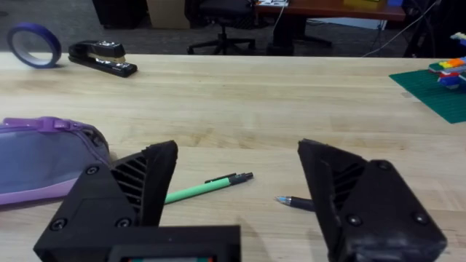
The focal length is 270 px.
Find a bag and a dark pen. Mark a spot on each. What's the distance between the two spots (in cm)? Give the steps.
Bag: pixel (44, 156), depth: about 30.6 cm
Dark pen: pixel (295, 201), depth: about 32.2 cm
Offset across the image: about 29.8 cm
Depth offset = 32.2 - 30.6 = 1.6 cm
Distance = sqrt(offset across the image^2 + depth offset^2) = sqrt(29.8^2 + 1.6^2) = 29.8 cm
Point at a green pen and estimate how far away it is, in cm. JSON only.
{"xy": [207, 185], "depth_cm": 34.0}
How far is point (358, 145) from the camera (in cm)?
40.4
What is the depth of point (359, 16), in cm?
124.2
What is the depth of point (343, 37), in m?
2.992
